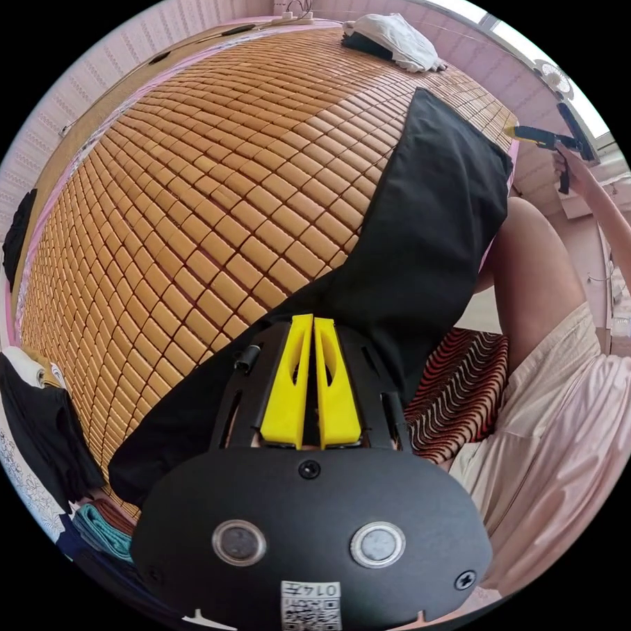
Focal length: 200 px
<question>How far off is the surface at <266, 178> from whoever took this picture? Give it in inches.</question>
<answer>7.9 inches.</answer>
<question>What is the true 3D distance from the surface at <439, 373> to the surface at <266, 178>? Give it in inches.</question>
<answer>17.1 inches.</answer>
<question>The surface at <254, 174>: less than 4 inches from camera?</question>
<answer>No.</answer>
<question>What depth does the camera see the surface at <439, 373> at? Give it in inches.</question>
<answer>13.0 inches.</answer>
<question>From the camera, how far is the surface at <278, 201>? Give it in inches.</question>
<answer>8.0 inches.</answer>
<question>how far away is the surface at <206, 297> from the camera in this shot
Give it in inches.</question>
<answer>7.7 inches.</answer>
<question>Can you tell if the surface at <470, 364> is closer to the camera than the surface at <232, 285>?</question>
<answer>No.</answer>
